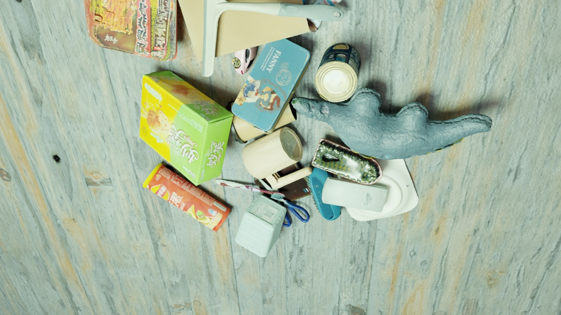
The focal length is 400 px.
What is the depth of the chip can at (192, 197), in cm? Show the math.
Edges: (149, 174), (223, 222)
True size parallel to the image plane: about 21.9 cm
Apparent size = sqrt((223 - 149)^2 + (222 - 174)^2) = 88 px
Depth = focal length * true size / apparent size = 400 * 21.9 / 88 = 99.5 cm
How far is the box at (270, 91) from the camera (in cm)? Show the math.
Edges: (293, 42), (250, 124)
True size parallel to the image plane: about 17.4 cm
Apparent size = sqrt((293 - 250)^2 + (124 - 42)^2) = 93 px
Depth = focal length * true size / apparent size = 400 * 17.4 / 93 = 74.8 cm
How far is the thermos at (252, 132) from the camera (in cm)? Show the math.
Edges: (226, 107), (295, 110)
True size parallel to the image plane: about 14.1 cm
Apparent size = sqrt((295 - 226)^2 + (110 - 107)^2) = 69 px
Depth = focal length * true size / apparent size = 400 * 14.1 / 69 = 81.7 cm
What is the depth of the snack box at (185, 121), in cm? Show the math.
Edges: (143, 75), (219, 175)
True size parallel to the image plane: about 26.2 cm
Apparent size = sqrt((219 - 143)^2 + (175 - 75)^2) = 126 px
Depth = focal length * true size / apparent size = 400 * 26.2 / 126 = 83.2 cm
